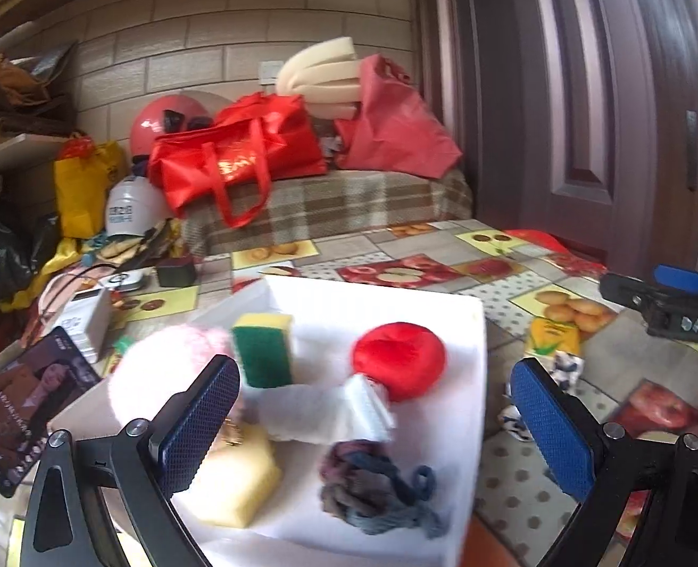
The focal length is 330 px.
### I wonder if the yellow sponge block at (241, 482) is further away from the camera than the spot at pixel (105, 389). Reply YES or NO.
NO

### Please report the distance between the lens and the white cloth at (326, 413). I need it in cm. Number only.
19.0

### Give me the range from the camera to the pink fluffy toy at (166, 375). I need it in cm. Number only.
12.7

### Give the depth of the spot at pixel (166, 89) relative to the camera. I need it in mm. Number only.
801

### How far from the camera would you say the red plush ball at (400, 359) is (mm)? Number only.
215

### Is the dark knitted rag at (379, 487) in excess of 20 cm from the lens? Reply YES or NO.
NO

